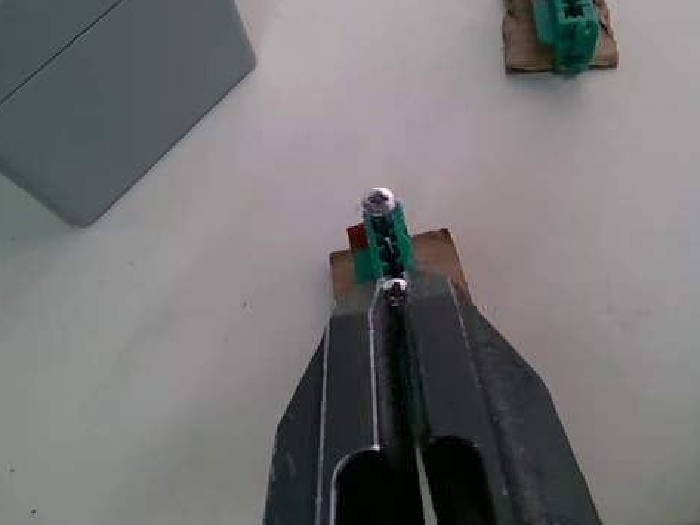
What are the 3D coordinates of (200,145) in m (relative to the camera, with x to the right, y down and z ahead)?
(-0.034, -0.027, 0.135)

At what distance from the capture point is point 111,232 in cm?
12.8

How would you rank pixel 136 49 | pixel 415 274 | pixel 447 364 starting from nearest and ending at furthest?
pixel 447 364 → pixel 415 274 → pixel 136 49

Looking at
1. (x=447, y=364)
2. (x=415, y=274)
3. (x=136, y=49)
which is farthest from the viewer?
(x=136, y=49)

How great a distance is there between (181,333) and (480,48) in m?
0.097

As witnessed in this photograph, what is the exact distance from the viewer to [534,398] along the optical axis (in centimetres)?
6.7

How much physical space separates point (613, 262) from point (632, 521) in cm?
4.7

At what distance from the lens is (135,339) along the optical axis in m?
0.118

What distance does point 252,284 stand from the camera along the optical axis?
121 mm

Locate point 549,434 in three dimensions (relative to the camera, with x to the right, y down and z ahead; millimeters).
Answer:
(22, 19, 63)

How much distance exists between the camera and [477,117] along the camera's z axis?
13.3 centimetres

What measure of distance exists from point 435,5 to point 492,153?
0.048m

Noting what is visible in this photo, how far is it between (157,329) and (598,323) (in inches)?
3.39

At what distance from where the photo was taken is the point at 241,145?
135mm

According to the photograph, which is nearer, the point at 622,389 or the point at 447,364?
the point at 447,364

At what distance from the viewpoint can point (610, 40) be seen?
13.7 cm

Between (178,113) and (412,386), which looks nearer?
(412,386)

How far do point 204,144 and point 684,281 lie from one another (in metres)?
0.106

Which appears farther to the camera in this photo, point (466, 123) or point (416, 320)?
point (466, 123)

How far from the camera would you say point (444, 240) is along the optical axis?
0.117 m

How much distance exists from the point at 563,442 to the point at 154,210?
9.8 centimetres

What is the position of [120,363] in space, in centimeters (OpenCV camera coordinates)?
(-4.5, 2.0, 11.6)

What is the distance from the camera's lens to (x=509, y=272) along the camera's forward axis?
11.5 centimetres
